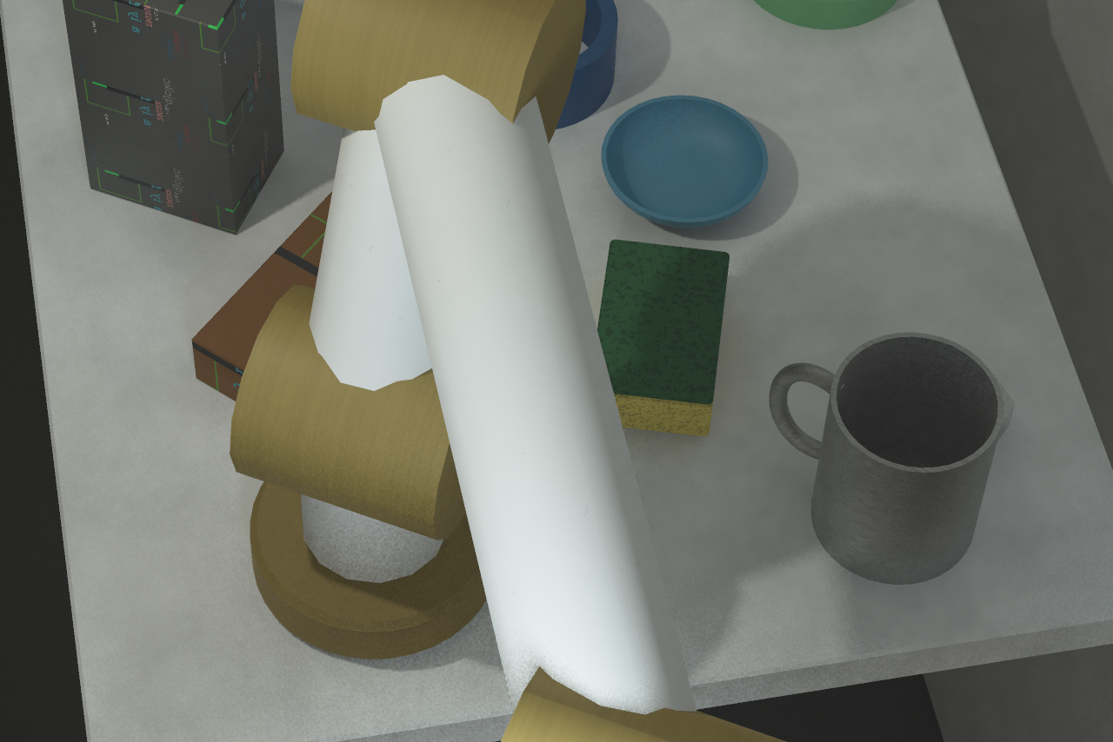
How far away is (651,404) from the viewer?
164.3 centimetres

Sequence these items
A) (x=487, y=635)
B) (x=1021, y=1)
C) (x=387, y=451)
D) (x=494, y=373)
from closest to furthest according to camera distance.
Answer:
(x=494, y=373) < (x=387, y=451) < (x=487, y=635) < (x=1021, y=1)

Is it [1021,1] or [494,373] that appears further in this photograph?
[1021,1]

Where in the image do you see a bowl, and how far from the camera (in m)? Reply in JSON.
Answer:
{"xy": [684, 161], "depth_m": 1.778}

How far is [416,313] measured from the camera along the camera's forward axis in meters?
1.44

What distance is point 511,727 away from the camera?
1236 millimetres

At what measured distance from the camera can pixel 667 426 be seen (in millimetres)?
1658

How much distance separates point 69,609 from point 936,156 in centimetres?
108.0

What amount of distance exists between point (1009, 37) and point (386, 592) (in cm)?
74.7

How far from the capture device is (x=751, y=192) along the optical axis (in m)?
1.74

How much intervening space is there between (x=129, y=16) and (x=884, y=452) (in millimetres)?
475

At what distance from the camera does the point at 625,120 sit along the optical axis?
1.77 metres

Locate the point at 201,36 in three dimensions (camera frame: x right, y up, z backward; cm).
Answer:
(-19.0, 17.9, -161.0)

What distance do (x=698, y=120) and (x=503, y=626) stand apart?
1.877 ft

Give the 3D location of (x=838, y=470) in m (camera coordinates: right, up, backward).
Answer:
(0.147, -0.052, -1.562)

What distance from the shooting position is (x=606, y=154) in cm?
175.3

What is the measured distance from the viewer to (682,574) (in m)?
1.61

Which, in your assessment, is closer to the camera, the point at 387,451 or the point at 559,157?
the point at 387,451
